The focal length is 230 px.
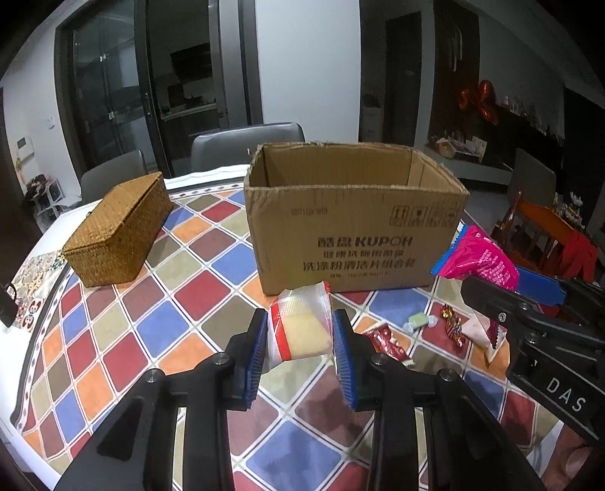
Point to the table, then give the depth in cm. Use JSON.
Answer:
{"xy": [163, 328], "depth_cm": 25.7}

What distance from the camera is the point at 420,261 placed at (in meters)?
0.253

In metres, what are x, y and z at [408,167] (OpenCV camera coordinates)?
(0.167, -0.138, 0.312)

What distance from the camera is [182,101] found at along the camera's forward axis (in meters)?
2.648

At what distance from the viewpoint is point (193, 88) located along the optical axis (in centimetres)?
255.6

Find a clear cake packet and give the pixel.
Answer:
[300, 326]

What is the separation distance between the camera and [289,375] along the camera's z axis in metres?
0.218

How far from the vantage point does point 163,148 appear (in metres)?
1.277

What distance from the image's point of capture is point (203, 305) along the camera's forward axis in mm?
287

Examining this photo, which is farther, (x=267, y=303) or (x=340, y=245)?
(x=267, y=303)

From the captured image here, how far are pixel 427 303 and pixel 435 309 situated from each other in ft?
0.048

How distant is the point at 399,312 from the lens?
26.8cm

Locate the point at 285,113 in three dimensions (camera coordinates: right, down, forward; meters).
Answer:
(-0.085, -0.844, 1.181)

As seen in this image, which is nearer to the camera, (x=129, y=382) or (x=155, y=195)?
(x=129, y=382)

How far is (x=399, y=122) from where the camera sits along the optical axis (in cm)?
257.7

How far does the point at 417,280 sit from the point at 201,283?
0.301 m

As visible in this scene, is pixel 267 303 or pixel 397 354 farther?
pixel 267 303

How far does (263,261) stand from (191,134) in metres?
3.435

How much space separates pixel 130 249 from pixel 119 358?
180 millimetres

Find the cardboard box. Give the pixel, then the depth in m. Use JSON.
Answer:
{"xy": [351, 223], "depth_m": 0.215}

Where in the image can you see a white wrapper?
(482, 332)
